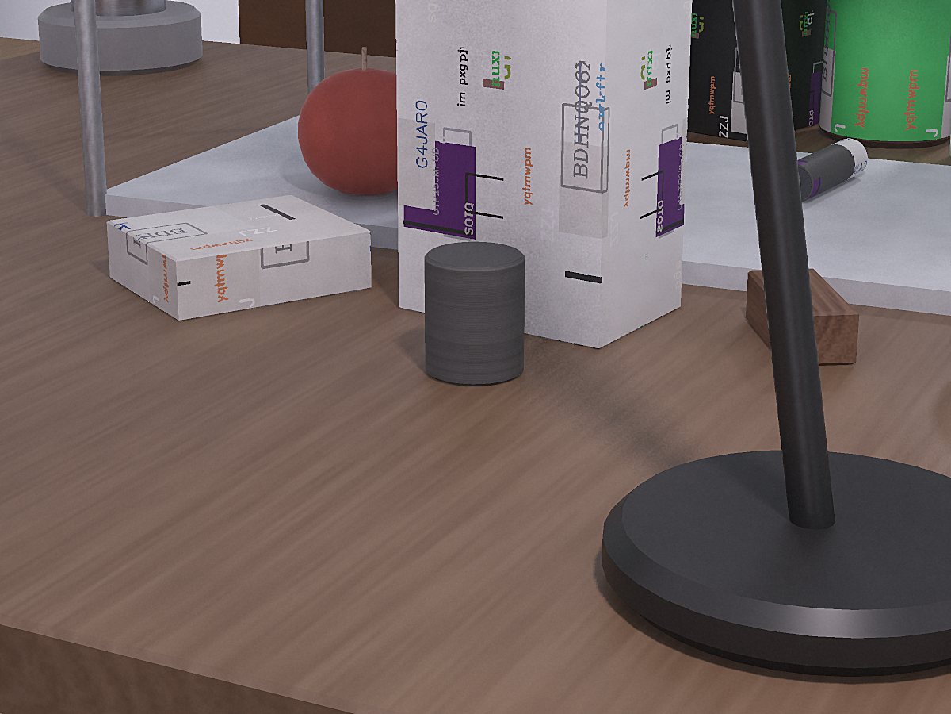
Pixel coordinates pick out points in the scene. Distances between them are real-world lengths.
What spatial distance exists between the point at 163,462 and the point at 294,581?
99 millimetres

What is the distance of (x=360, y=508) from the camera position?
569 mm

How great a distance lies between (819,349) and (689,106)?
40.2cm

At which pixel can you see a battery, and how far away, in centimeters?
[830, 166], 89.0 centimeters

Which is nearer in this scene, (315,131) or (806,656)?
(806,656)

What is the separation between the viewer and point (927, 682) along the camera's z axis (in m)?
0.468

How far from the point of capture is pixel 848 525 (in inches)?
20.20

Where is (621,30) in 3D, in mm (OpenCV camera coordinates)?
(52, -115, 681)

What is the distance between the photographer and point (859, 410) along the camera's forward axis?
649mm

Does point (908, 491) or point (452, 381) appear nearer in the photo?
point (908, 491)

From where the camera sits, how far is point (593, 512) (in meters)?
0.566

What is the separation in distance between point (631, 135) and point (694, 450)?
140mm

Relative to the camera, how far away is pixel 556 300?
71.4 centimetres

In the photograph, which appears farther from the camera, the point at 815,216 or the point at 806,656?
the point at 815,216

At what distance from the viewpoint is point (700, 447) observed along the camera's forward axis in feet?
2.022

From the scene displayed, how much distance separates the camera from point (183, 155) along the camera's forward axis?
3.329 feet

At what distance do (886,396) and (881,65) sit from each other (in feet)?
1.310

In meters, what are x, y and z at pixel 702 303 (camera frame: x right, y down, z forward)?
(0.090, -0.021, 0.765)
